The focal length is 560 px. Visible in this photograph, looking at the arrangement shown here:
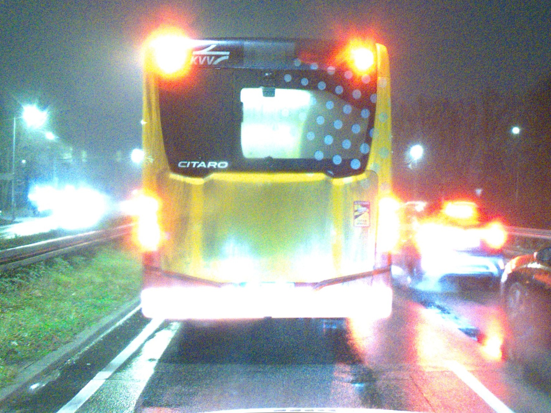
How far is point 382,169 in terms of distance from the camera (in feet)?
17.8

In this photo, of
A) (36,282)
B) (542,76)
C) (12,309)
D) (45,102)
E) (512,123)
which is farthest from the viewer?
(45,102)

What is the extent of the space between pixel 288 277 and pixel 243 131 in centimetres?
142

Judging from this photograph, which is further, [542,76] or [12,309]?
[542,76]

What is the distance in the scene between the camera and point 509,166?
1696 inches

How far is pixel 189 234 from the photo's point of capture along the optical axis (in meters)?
5.37

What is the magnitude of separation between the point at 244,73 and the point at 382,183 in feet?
5.53

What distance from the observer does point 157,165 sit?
5375mm

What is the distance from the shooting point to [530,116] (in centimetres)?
4078

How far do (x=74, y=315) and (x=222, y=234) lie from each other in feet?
8.56

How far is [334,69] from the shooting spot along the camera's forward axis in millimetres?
5385

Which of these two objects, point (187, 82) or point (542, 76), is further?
point (542, 76)

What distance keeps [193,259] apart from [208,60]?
1.83 m

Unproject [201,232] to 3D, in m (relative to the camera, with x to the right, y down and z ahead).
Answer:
(-0.71, 0.24, 5.37)

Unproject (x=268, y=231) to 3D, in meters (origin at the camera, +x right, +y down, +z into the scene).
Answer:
(-0.06, 0.22, 5.36)

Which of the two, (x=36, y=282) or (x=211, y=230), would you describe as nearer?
(x=211, y=230)

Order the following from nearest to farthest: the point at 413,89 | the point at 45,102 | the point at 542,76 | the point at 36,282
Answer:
the point at 413,89 → the point at 36,282 → the point at 542,76 → the point at 45,102

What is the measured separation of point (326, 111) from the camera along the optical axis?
5.36 meters

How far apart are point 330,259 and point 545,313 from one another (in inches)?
101

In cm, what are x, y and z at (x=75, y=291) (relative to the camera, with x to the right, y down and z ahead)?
(-308, 125, 867)

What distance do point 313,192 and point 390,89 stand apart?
3.98 feet

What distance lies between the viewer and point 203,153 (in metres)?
5.35

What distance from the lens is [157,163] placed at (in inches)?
211
